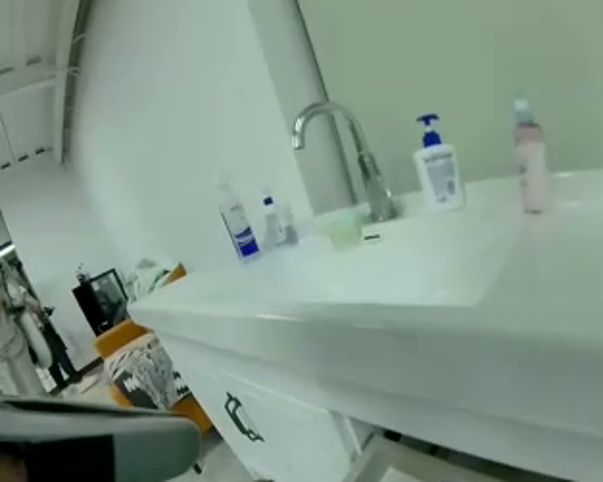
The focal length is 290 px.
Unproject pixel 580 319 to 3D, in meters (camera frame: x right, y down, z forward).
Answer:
(0.114, 0.024, 0.083)

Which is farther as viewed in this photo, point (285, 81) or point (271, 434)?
point (285, 81)

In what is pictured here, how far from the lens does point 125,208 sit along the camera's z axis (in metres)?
2.174

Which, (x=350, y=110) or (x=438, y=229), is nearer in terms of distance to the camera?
(x=438, y=229)

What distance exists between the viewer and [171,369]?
1.006 m

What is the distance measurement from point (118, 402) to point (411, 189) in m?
1.241

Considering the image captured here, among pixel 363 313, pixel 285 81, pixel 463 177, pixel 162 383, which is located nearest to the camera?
pixel 363 313

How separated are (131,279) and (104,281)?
1.912 meters

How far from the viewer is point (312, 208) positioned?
2.794 feet

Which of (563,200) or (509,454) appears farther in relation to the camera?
(563,200)

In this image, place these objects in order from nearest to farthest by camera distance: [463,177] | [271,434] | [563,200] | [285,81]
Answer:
[563,200]
[271,434]
[463,177]
[285,81]

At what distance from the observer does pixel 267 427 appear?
1.442 ft

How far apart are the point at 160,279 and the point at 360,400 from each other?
186.8 centimetres

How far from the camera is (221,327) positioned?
287 millimetres

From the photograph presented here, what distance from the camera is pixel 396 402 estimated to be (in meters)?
0.195

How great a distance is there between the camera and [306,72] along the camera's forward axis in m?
0.886

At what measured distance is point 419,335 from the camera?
0.121m

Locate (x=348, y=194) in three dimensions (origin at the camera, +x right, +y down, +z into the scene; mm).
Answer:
(145, -149, 942)

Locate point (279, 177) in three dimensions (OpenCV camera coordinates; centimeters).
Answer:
(-6.6, -18.7, 89.8)

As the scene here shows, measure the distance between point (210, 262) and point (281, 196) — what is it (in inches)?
26.33

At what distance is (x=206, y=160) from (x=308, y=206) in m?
0.525

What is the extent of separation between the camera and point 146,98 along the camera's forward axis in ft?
4.491

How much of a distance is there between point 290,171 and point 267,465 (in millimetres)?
797
